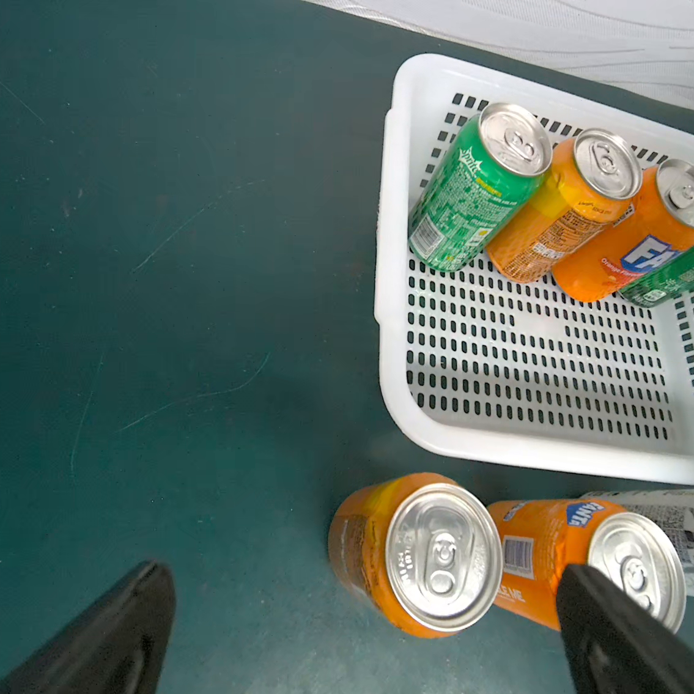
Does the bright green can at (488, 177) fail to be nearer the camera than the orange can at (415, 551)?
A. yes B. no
A
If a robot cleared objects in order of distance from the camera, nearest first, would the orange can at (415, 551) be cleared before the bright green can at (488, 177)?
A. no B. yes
B
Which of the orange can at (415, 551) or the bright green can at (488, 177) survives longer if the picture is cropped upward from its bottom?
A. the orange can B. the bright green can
B
